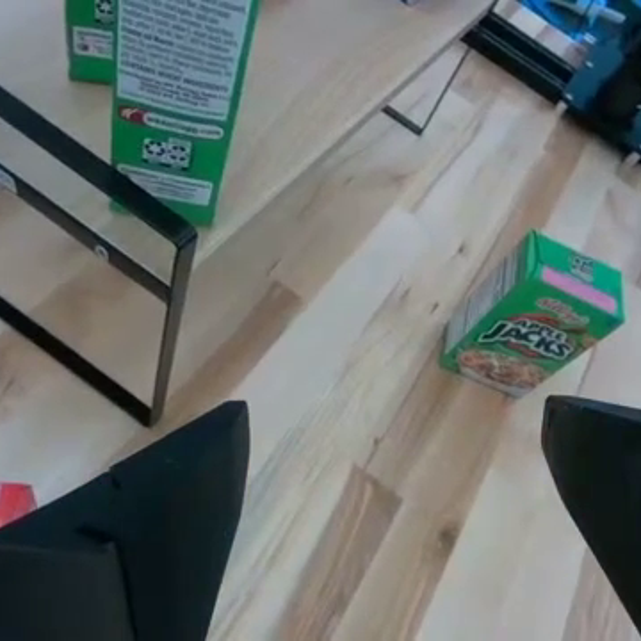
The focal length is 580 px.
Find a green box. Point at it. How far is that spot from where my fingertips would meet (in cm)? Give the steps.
Where the fingertips would meet: pixel (395, 427), depth ≈ 11.0 cm
Green box: pixel (533, 317), depth ≈ 37.3 cm
Ahead = object depth − fingertip depth = 37.3 − 11.0 = 26.3 cm
Right of the fingertips ≈ 11.4 cm
Down from the fingertips ≈ -2.4 cm
Straight-line distance = √(ahead² + right² + down²) = √(26.3² + 11.4² + (-2.4)²) = 28.8 cm
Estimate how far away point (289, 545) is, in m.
0.338
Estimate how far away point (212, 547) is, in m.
0.086
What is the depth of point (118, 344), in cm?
36.4
